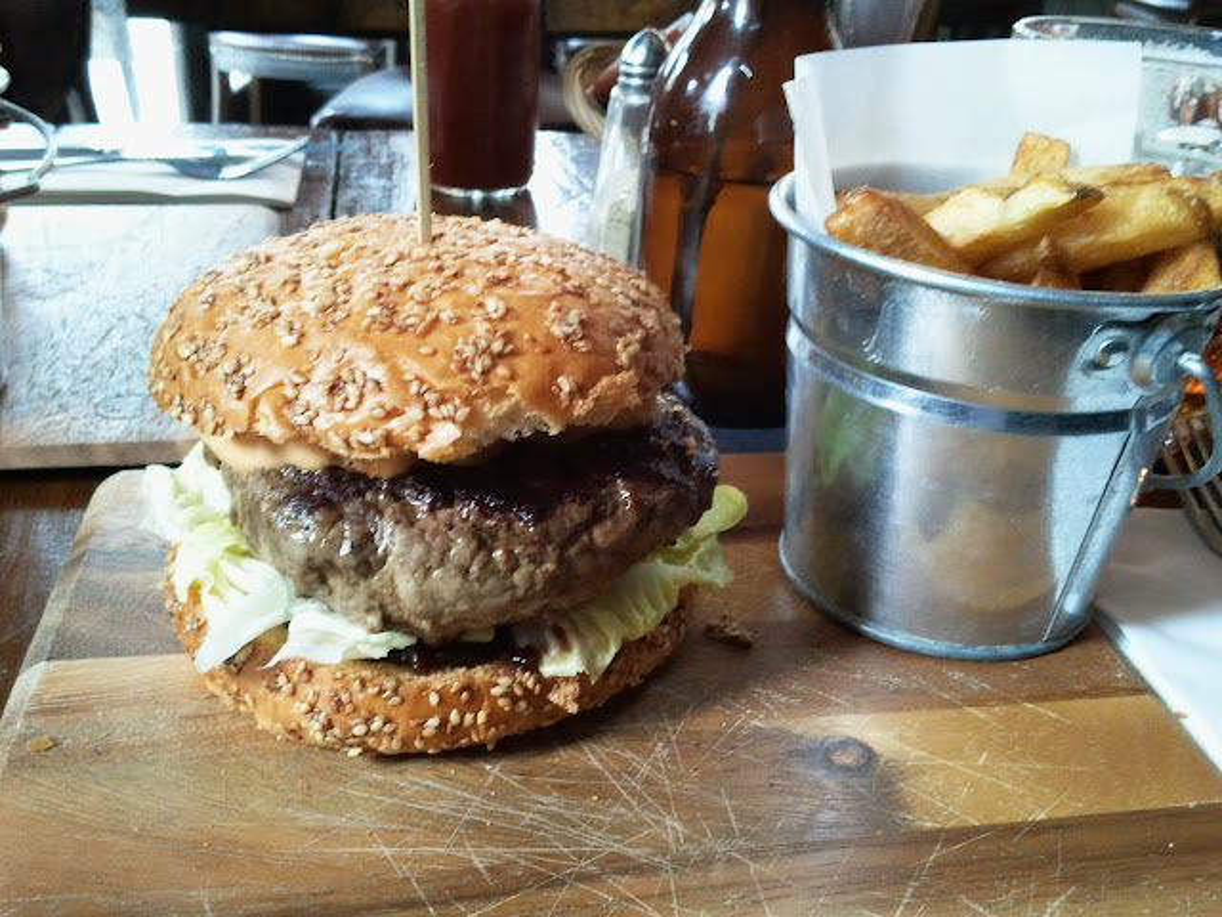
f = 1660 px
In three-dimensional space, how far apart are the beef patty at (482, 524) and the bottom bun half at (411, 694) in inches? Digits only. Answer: 1.5
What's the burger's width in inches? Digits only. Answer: 4.4
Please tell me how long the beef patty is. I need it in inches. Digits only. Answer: 3.7
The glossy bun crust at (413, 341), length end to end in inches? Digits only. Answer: 4.2
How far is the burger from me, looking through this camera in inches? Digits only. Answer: 13.4
